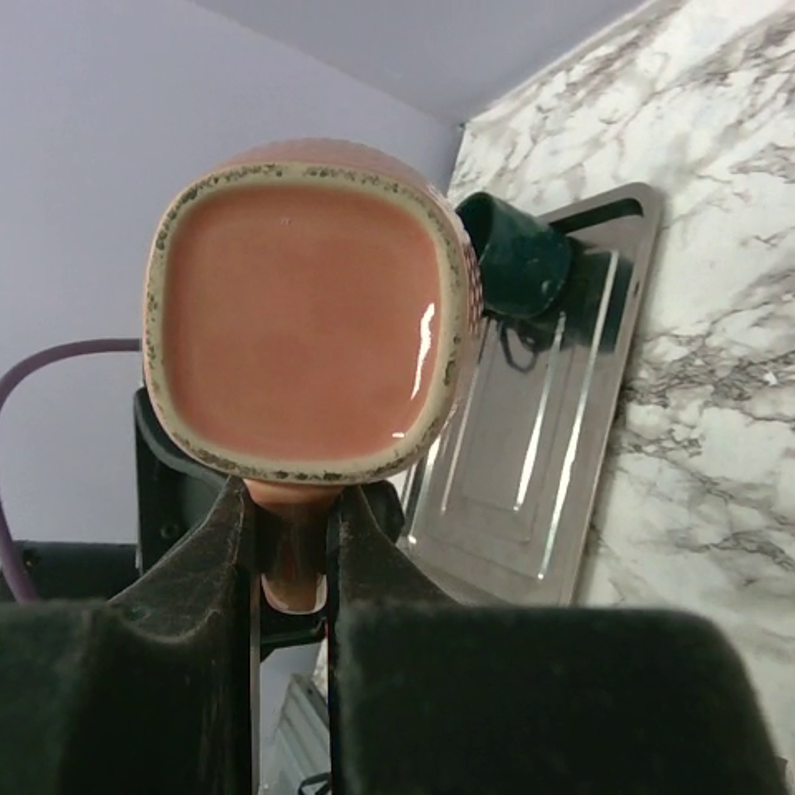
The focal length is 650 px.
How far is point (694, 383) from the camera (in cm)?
40.4
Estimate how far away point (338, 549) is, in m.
0.098
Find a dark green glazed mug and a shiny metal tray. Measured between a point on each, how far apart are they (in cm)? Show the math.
Dark green glazed mug: at (524, 257), depth ≈ 52.2 cm
Shiny metal tray: at (499, 497), depth ≈ 55.1 cm
Offset in the image plane ≈ 19.8 cm
Depth offset = 55.1 - 52.2 = 2.9 cm
Distance = √(offset in the image plane² + depth offset²) = √(19.8² + 2.9²) = 20.0 cm
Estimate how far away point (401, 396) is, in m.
0.101
